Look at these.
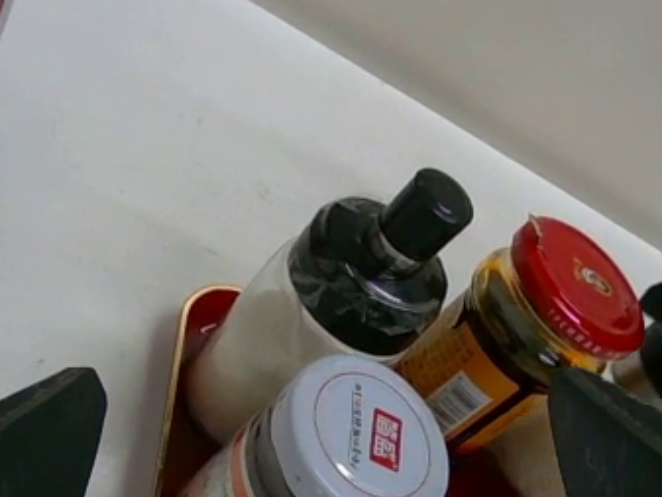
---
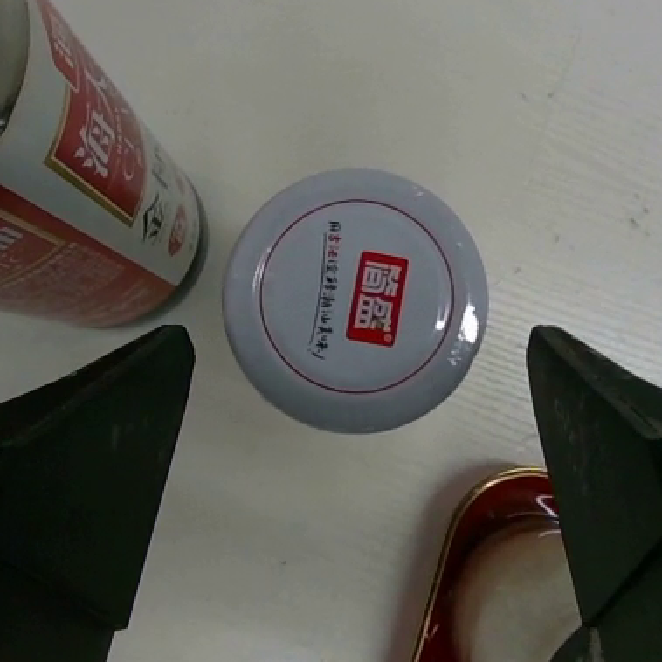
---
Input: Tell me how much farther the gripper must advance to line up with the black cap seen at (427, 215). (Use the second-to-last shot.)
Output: roughly 99 mm
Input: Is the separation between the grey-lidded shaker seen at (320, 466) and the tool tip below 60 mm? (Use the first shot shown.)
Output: no
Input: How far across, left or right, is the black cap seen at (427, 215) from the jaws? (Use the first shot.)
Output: 31 mm right
